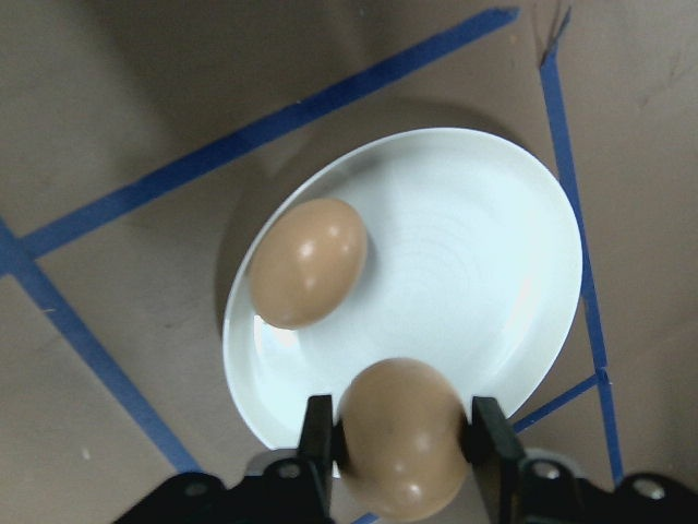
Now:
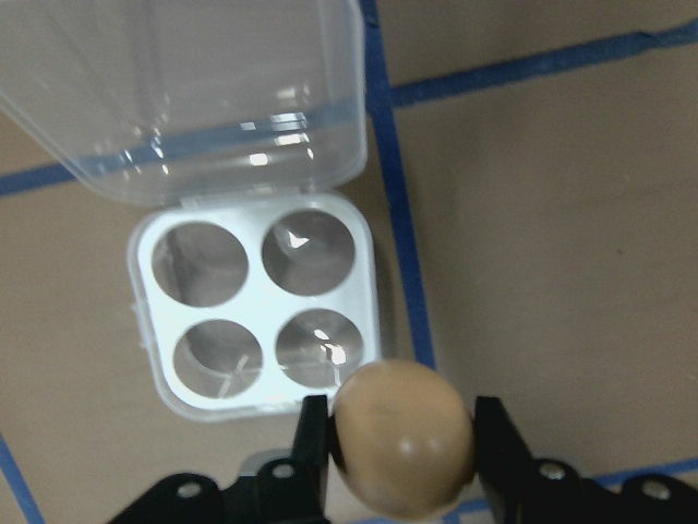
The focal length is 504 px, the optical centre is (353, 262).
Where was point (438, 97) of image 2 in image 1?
out of view
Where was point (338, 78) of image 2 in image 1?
out of view
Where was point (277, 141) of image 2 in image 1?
out of view
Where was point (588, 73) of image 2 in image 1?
out of view
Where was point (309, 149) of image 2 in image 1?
out of view
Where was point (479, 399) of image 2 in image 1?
on the gripper
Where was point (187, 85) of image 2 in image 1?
out of view
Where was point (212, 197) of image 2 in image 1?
out of view
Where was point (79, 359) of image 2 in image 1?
out of view
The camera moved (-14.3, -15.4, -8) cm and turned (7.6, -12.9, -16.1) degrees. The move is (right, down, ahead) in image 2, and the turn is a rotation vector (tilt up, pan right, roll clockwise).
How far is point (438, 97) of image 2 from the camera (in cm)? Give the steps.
Match in image 1: out of view, so can't triangulate
Depth by eye ≈ 22.4 cm
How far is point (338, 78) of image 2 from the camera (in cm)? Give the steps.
Match in image 1: out of view, so can't triangulate
Depth by eye ≈ 22.0 cm
